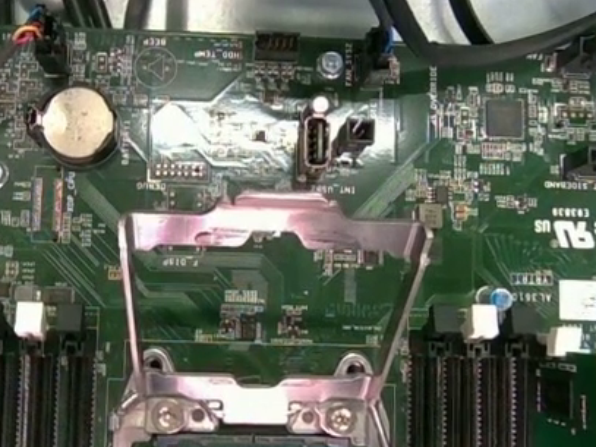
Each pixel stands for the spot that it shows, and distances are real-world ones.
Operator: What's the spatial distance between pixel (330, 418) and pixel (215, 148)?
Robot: 8.1 cm
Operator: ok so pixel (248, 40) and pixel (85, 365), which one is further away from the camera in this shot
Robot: pixel (248, 40)
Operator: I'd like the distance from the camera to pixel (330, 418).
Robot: 15.5 cm
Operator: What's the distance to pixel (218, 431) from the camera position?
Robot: 15.0 cm
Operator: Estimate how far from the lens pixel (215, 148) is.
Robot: 16.7 cm
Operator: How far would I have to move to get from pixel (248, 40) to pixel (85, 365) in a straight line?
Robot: 10.3 cm
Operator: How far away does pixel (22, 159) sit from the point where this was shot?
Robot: 15.8 cm
